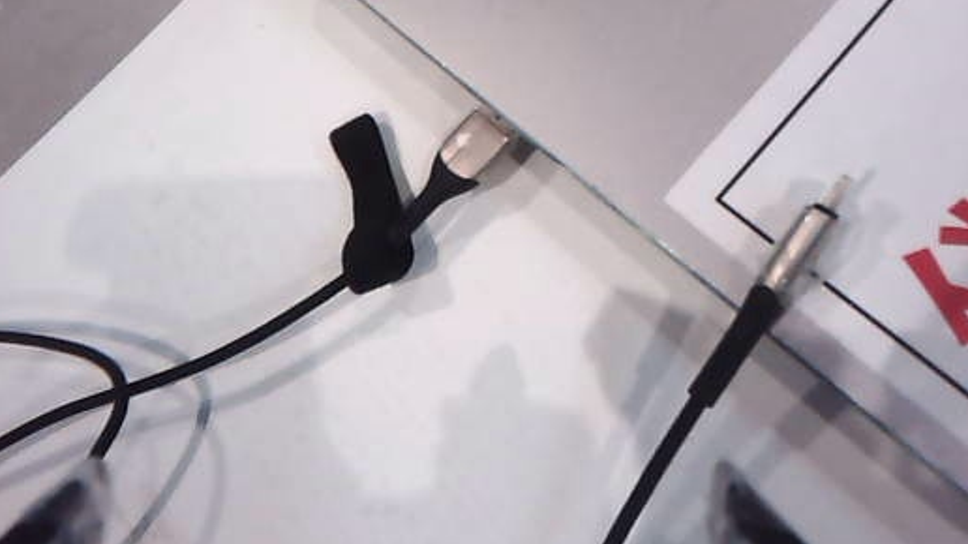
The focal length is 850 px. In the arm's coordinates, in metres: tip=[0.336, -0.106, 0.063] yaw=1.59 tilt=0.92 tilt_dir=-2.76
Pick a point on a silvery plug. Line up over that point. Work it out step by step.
Silvery plug: at (477, 151)
Spot straight below the gripper: (633, 487)
Error right in the picture ≈ -0.031 m
Error up in the picture ≈ 0.076 m
Picture right, in the arm's axes = (cos(yaw), sin(yaw)) = (cos(1.59), sin(1.59)) = (-0.019, 1.000)
Picture up, in the arm's axes = (-sin(yaw), cos(yaw)) = (-1.000, -0.019)
Move = error right × picture right + error up × picture up = -0.031 × (-0.019, 1.000) + 0.076 × (-1.000, -0.019) = (-0.075, -0.032) m
New position = tip + move = (0.336, -0.106) + (-0.075, -0.032) = (0.261, -0.138) m
Distance to move = √((-0.075)² + (-0.032)²) = 0.082 m
Lined up already (within 0.02 m)? 0.082 ≥ 0.02, so no
